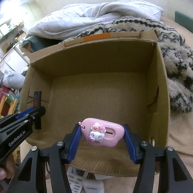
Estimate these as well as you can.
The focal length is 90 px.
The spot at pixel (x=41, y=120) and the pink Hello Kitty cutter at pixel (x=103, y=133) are 21.1 centimetres apart.
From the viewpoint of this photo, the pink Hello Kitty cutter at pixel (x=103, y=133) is 9.6 centimetres away.
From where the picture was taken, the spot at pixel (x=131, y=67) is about 18.0 centimetres away.
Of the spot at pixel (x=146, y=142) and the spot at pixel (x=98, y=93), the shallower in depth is the spot at pixel (x=146, y=142).
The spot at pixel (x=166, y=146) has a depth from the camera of 6.6 centimetres.
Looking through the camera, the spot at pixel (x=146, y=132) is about 15.5 centimetres away.
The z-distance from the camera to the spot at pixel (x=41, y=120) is 22.3 centimetres.
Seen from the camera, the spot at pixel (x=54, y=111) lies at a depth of 23.9 centimetres.
